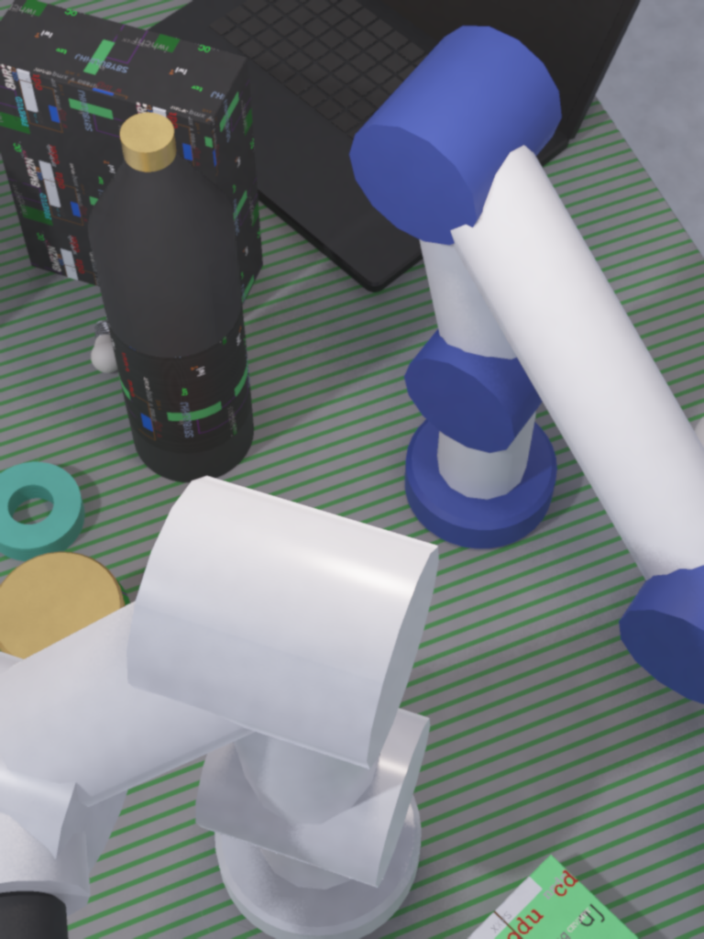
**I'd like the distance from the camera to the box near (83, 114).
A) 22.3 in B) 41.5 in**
B

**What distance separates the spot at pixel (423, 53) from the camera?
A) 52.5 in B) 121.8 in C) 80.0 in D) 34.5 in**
A

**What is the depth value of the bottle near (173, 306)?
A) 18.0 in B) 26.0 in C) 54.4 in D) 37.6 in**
D

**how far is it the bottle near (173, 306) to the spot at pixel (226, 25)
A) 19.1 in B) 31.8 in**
A

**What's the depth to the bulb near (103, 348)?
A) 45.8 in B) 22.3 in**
A

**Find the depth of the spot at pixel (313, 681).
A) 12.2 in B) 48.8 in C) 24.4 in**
C

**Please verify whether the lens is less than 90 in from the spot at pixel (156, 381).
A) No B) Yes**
B

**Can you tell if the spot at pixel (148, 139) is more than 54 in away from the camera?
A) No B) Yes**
A

